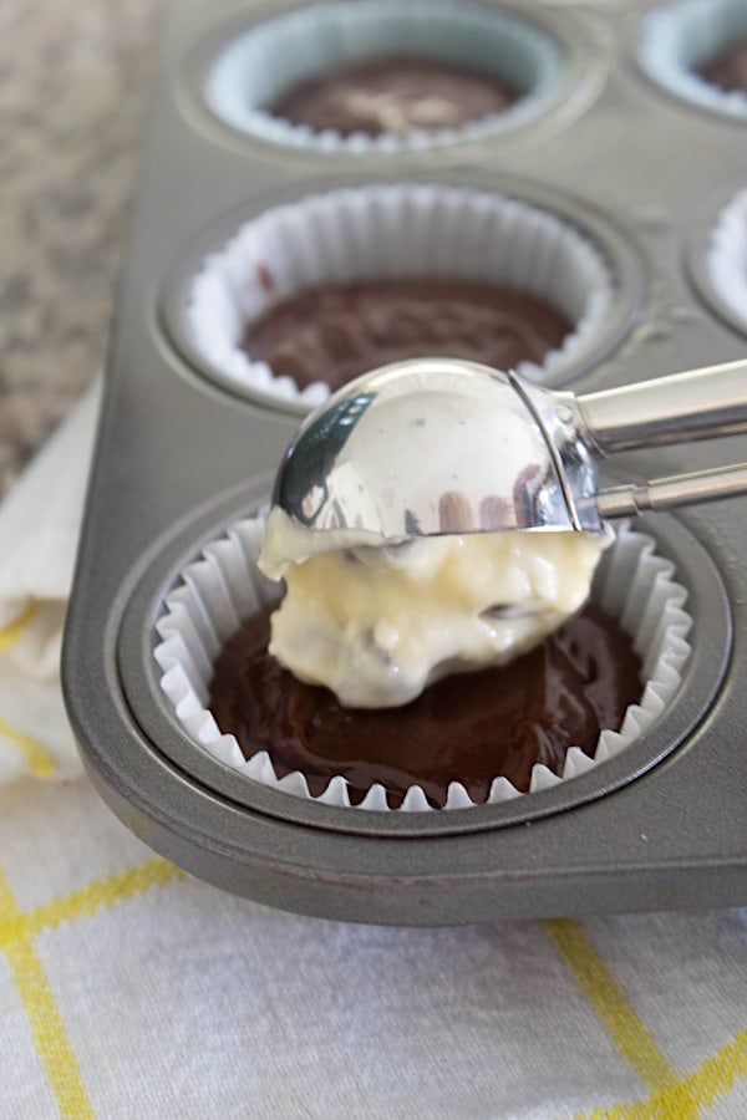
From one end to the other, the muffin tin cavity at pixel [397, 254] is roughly 3.0 in.
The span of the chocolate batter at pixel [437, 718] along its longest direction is 2.0 in.
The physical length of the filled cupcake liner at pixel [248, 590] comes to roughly 2.6 in.
